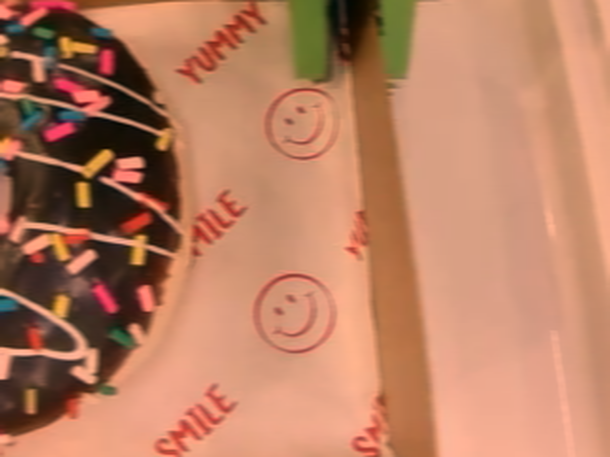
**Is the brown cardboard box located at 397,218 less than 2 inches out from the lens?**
Nope

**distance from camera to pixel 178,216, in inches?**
5.2 inches

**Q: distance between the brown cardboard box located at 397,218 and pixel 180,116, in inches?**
2.3 inches

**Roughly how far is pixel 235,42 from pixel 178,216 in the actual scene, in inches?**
2.1 inches

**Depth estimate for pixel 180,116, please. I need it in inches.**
6.3 inches

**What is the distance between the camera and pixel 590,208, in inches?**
5.5 inches

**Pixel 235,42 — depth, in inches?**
6.4 inches

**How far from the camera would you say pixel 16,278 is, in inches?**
4.7 inches

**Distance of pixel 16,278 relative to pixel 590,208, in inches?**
4.6 inches

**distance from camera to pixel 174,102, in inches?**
6.3 inches

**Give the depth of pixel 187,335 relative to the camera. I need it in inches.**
5.9 inches

